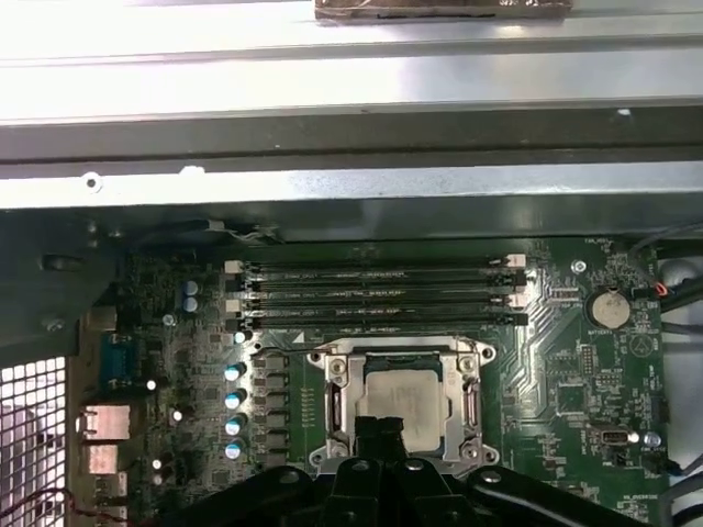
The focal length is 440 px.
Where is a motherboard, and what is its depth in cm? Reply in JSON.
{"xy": [511, 350], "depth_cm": 23.8}
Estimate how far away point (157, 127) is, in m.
0.096
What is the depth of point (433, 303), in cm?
23.9
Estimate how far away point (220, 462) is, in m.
0.239
